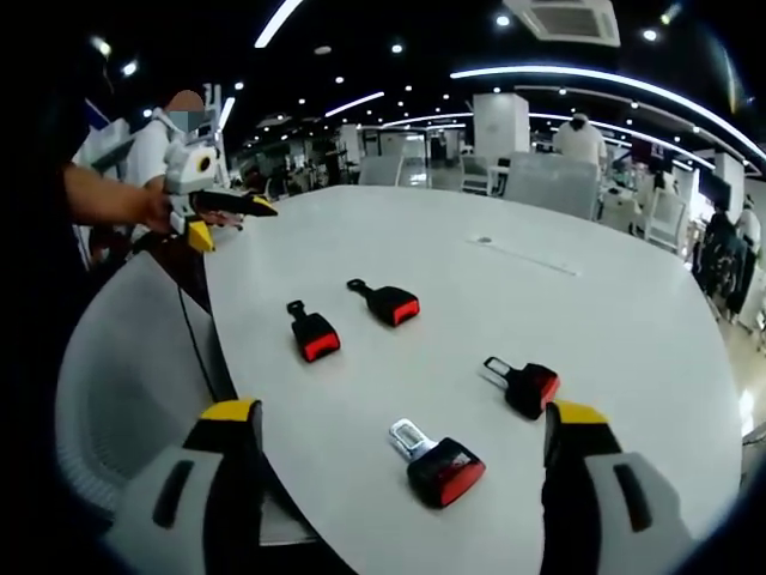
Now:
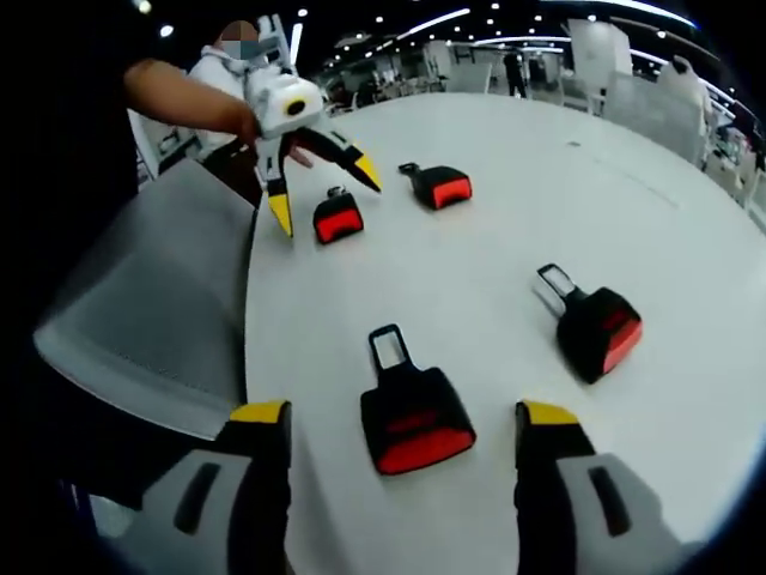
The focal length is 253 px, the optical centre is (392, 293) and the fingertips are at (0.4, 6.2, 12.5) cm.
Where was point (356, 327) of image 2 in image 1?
[368, 426]
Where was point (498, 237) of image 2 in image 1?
[446, 342]
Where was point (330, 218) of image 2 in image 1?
[314, 341]
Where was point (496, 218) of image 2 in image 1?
[440, 327]
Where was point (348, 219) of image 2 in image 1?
[328, 341]
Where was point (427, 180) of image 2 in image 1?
[386, 303]
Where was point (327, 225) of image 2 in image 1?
[312, 347]
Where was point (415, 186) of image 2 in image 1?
[371, 304]
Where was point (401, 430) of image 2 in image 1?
[446, 474]
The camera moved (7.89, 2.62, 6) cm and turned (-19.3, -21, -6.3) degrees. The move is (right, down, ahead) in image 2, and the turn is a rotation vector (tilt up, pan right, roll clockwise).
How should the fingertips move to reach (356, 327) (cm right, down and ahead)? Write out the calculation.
Match in image 1: (368, 426)
Lens distortion: small
With the camera's turn undone = (368, 426) rotated by (19.3, 21, 6.3) degrees = (452, 334)
Parallax in x = 452 - 356 = 96 px
Pixels from centre = 452 - 392 = 60 px
Depth = (focal length · move right - pixels from centre · move ahead) / parallax = (253 · 7.89 - 60 · 6) / 96 = (1996.17 - 360) / 96 = 1636.17 / 96 = 17.0 cm
Right of the camera = (x - centre x) · depth / focal length = (356 - 392) · 17.0 / 253 = -2.4 cm
Down from the camera = (y - centre y) · depth / focal length = (327 - 293) · 17.0 / 253 = 2.3 cm
From the fingertips = (right, down, depth) - fingertips = (-2.4, 2.3, 17.0) - (0.4, 6.2, 12.5) = (-2.8, -3.9, 4.5) cm
Would the fingertips close on that exact spot? no
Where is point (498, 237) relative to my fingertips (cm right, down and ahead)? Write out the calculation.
Match in image 1: (446, 342)
Lens distortion: too large to triangulate
Depth ≈ 21.0 cm
Right of the camera ≈ 9.6 cm
Down from the camera ≈ -5.0 cm
From the fingertips = (right, down, depth) - fingertips = (9.6, -5.0, 21.0) - (0.4, 6.2, 12.5) = (9.2, -11.2, 8.5) cm
Would the fingertips close on that exact spot? no
